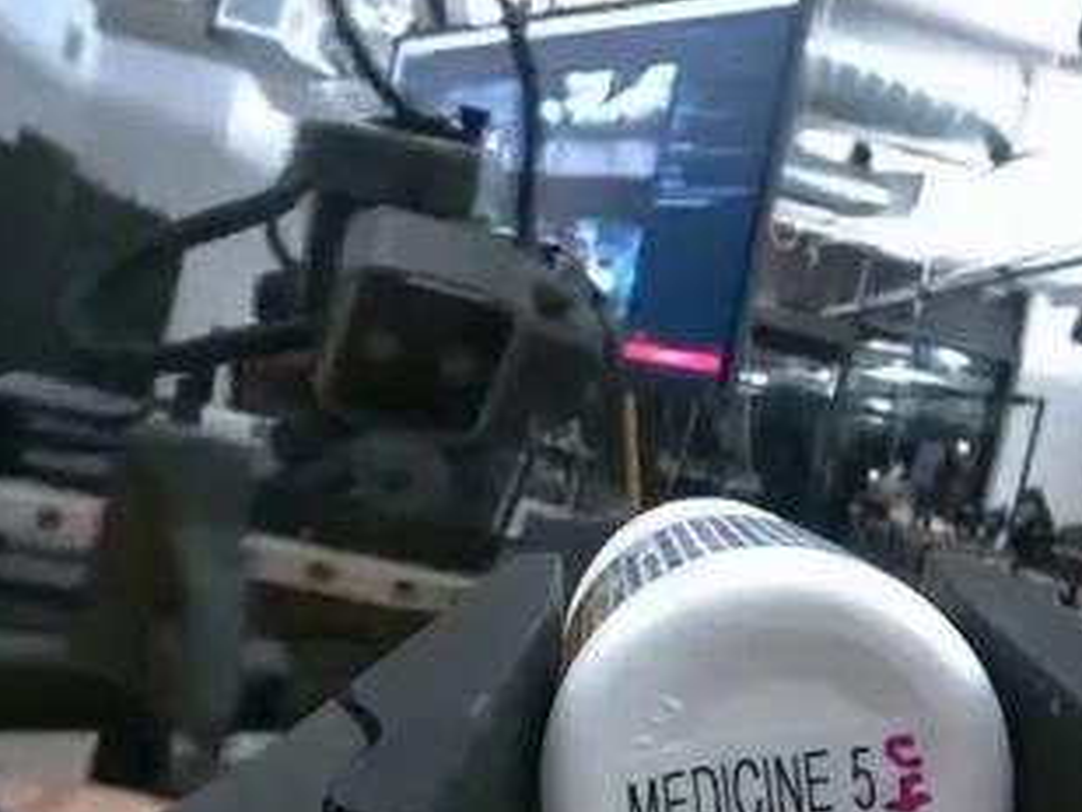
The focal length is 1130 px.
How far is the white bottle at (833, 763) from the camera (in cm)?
8.2
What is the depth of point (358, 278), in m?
0.269
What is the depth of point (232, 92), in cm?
466.4
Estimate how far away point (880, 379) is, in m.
5.013
